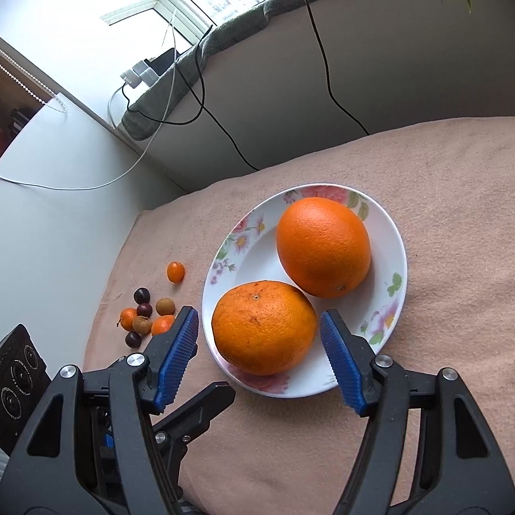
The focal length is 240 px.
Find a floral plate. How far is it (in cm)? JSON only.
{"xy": [394, 238], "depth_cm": 14.6}
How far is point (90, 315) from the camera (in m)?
0.429
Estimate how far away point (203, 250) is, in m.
0.322
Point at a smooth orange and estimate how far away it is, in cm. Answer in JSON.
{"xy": [323, 247], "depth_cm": 14.1}
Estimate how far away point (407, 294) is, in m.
0.149
